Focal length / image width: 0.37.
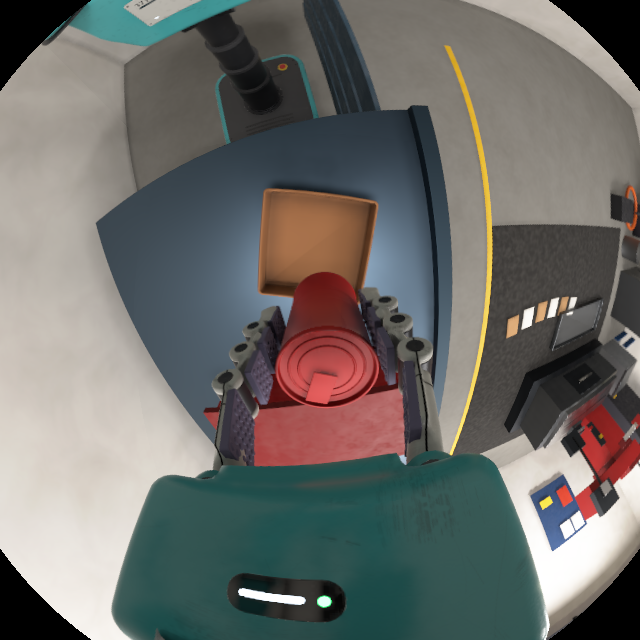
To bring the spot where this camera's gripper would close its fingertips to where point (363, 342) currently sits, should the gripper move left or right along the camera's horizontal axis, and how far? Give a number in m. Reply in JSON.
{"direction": "right", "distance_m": 0.021}

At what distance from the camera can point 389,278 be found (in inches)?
20.91

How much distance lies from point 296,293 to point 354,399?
0.10 metres

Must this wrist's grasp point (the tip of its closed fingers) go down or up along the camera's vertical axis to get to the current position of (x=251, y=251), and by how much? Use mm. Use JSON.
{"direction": "up", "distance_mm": 157}

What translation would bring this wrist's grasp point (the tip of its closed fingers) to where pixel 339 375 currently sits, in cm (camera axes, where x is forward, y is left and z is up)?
(-1.7, -1.0, -2.9)

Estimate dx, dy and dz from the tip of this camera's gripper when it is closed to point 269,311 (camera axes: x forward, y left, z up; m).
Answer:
(0.005, 0.034, 0.008)

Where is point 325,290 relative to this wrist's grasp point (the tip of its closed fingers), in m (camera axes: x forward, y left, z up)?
(0.013, -0.003, 0.023)

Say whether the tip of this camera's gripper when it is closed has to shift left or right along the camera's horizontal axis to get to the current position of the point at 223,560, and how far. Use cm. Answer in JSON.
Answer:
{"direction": "left", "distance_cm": 1.8}

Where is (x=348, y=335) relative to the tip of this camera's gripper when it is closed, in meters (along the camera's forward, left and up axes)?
(-0.029, -0.014, -0.006)

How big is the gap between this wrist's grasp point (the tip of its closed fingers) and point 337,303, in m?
0.02

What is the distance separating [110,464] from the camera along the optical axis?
671 mm

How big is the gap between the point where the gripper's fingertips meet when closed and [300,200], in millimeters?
392

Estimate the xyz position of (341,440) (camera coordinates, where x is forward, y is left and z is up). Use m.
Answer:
(0.580, -0.058, -0.324)

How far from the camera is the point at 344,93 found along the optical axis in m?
0.63

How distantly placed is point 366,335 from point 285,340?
45 mm

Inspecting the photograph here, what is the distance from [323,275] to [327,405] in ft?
0.34

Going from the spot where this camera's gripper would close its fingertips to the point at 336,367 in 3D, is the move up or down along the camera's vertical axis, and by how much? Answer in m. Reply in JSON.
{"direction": "down", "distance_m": 0.024}

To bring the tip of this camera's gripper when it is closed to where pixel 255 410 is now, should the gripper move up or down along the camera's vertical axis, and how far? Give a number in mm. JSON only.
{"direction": "down", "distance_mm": 41}

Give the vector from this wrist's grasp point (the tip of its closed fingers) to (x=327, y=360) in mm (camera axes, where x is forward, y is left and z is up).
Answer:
(-22, -3, -20)

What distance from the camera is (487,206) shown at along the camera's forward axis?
1187mm
